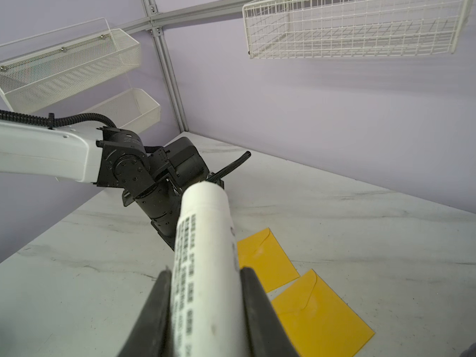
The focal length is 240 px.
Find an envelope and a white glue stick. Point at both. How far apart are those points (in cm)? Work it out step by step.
Envelope: pixel (327, 333), depth ≈ 34.0 cm
White glue stick: pixel (209, 339), depth ≈ 5.9 cm
Offset across the image ≈ 26.9 cm
Depth offset = 34.0 - 5.9 = 28.1 cm
Distance = √(offset across the image² + depth offset²) = √(26.9² + 28.1²) = 38.9 cm
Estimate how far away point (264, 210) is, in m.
0.548
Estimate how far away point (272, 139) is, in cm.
71.3
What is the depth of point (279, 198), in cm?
56.5
